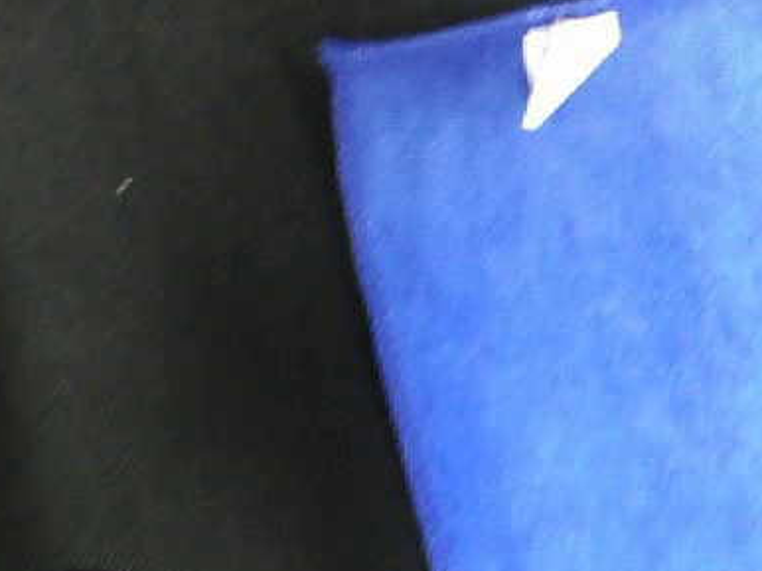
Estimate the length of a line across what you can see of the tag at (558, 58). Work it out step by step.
Actual span: about 2.0 cm
Endpoints: (529, 29), (582, 82)
Span in the image = sqrt((582 - 529)^2 + (82 - 29)^2) = 75 px
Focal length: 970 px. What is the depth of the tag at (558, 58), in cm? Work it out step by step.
Depth = focal length * actual span / span in the image = 970 * 2.0 / 75 = 25.9 cm
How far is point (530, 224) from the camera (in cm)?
26.7
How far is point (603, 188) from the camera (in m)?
0.269
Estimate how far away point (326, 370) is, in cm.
26.6
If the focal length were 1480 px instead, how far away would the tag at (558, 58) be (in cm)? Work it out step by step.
Depth = focal length * actual span / span in the image = 1480 * 2.0 / 75 = 39.5 cm
